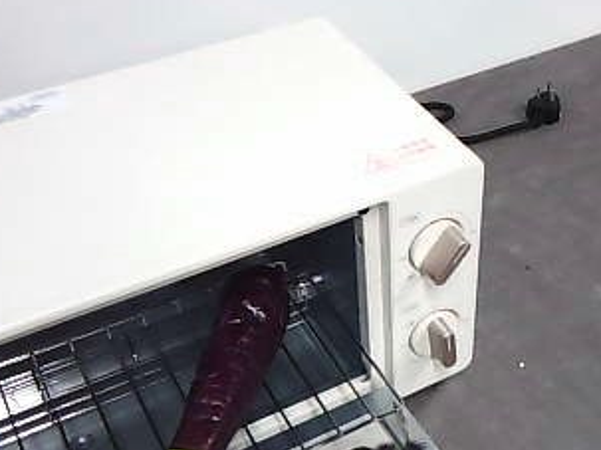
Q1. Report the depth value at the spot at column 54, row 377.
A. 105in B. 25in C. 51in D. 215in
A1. B.

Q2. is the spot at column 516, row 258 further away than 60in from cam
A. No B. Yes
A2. A.

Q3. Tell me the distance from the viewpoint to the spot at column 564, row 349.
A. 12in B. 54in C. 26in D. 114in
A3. C.

